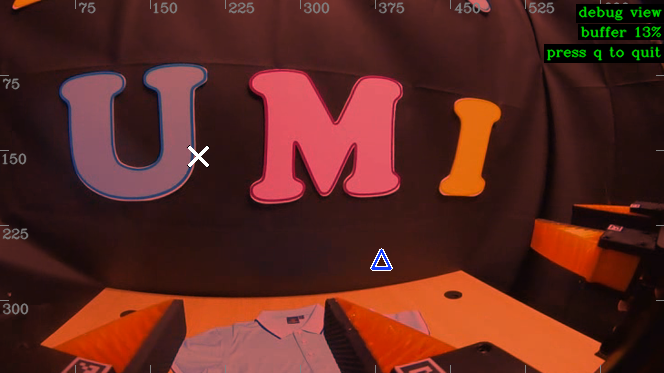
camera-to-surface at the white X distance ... 528 millimeters
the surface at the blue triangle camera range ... 749 millimeters
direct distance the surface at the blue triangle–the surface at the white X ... 533 millimeters
